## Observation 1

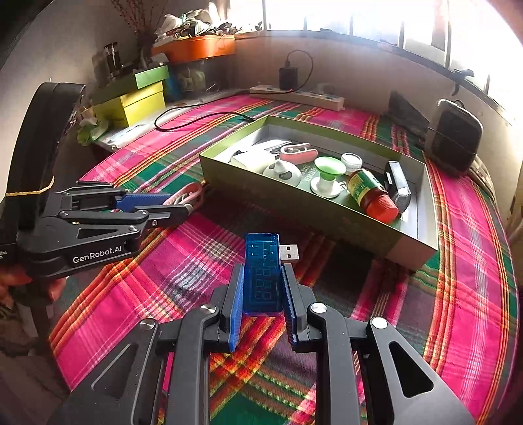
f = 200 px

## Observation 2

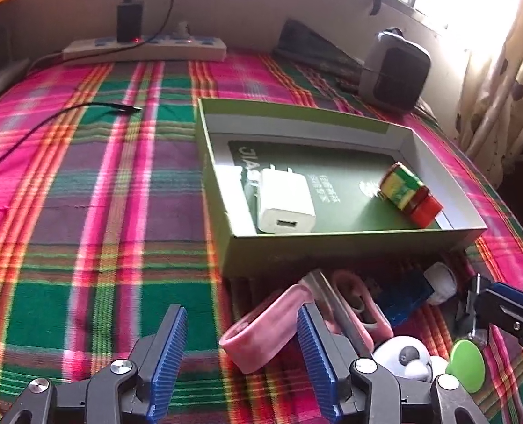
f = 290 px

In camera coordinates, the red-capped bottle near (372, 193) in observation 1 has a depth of 16.1 centimetres.
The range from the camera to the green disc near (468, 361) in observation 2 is 11.4 centimetres.
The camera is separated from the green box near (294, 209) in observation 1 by 17.2 centimetres.
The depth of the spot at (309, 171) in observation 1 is 23.0 centimetres.
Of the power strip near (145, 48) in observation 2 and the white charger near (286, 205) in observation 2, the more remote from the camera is the power strip.
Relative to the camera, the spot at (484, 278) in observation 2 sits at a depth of 17.5 centimetres.
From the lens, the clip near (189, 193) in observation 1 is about 18.9 centimetres away.
